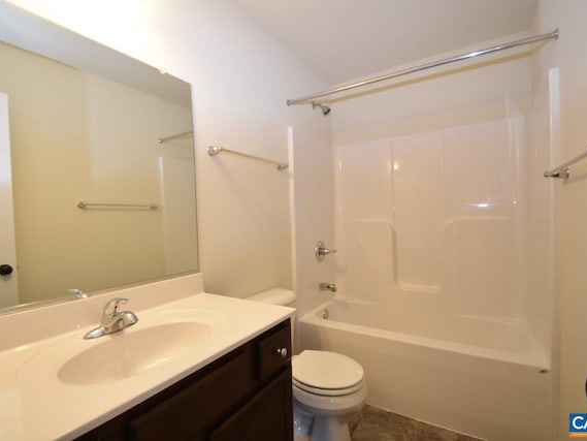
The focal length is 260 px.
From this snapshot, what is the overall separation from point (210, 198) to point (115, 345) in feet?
2.44

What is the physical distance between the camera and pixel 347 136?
95.2 inches

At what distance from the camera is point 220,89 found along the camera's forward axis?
54.8 inches

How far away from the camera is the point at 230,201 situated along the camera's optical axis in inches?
57.0

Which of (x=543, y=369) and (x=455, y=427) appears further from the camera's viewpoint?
(x=455, y=427)

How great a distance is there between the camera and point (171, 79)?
1.18m

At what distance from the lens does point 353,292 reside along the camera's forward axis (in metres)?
2.38

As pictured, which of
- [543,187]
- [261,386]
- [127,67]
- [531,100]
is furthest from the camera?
[531,100]

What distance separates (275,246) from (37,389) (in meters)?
1.31

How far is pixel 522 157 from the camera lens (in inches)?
71.0

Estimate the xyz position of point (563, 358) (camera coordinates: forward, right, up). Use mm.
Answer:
(1152, 1219, -624)

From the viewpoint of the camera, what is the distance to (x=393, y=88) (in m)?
2.19

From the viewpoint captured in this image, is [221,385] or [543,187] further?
[543,187]

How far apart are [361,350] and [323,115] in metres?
1.92

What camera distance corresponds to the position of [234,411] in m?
0.74

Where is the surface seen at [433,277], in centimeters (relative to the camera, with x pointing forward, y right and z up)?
(209, 114, -46)

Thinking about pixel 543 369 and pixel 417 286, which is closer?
pixel 543 369

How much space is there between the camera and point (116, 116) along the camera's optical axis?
40.0 inches

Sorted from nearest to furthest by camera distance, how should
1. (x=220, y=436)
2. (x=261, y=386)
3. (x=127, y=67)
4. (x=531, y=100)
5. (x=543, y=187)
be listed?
(x=220, y=436), (x=261, y=386), (x=127, y=67), (x=543, y=187), (x=531, y=100)

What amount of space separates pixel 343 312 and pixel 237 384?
169 cm

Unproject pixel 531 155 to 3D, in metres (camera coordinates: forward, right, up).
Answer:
(1.67, 1.55, 0.42)

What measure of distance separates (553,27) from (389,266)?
5.69ft

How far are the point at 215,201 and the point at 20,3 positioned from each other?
90 cm
